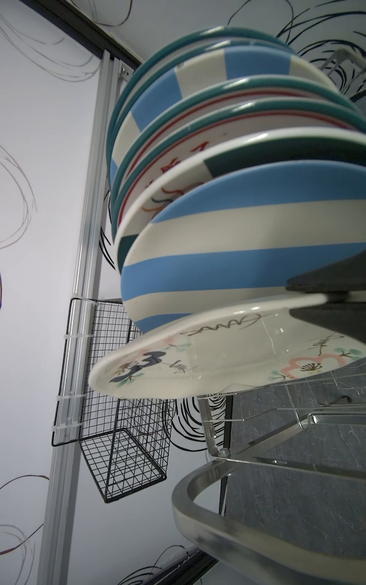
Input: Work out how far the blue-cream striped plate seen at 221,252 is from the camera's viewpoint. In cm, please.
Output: roughly 13.1 centimetres
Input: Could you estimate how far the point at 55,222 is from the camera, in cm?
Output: roughly 38.6 centimetres
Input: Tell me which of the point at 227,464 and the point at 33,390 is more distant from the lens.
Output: the point at 33,390
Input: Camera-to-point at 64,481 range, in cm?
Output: roughly 37.3 centimetres
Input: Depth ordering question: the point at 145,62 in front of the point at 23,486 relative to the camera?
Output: yep
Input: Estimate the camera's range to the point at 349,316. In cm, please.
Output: roughly 6.0 centimetres
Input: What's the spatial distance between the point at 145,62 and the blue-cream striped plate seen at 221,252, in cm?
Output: roughly 14.2 centimetres
